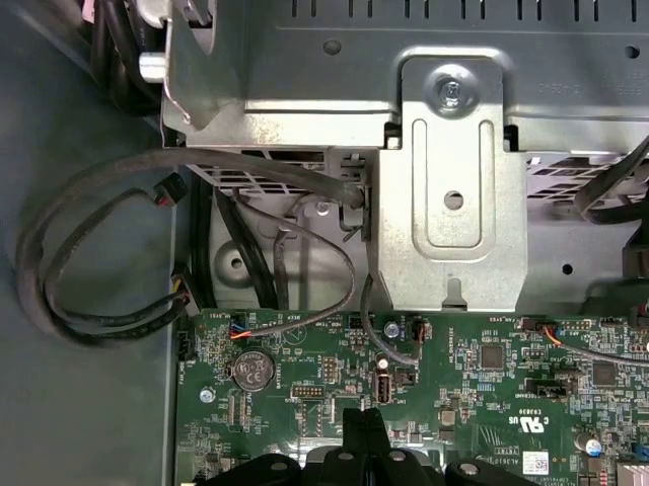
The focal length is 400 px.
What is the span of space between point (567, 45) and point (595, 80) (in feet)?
0.049

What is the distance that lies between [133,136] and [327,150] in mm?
83

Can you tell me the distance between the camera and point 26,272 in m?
0.100

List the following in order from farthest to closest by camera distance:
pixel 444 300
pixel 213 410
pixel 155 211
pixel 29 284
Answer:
pixel 213 410
pixel 155 211
pixel 444 300
pixel 29 284

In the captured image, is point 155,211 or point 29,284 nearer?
point 29,284

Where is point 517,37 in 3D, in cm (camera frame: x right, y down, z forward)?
(6.4, -7.0, 13.2)

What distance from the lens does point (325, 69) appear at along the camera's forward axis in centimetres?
13.2

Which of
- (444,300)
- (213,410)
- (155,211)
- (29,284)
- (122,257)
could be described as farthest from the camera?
(213,410)

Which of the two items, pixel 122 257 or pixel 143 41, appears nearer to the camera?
pixel 143 41

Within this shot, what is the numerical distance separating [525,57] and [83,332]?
0.167m

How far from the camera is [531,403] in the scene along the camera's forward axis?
20.5 centimetres

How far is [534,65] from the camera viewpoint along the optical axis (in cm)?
13.1

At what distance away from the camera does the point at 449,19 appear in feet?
0.437

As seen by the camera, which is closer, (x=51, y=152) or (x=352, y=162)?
(x=51, y=152)

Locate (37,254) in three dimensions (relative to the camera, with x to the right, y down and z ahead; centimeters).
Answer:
(-7.2, 0.2, 10.0)

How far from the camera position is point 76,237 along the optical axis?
109 millimetres

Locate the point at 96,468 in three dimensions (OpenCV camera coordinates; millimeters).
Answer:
(-80, 78, 140)

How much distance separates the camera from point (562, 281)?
22.1 centimetres

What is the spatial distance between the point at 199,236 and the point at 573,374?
8.27 inches

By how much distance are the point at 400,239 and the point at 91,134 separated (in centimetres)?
10.9

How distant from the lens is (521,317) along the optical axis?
0.208m

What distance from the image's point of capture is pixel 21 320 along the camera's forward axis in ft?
0.345

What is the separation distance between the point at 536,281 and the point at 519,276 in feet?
0.355
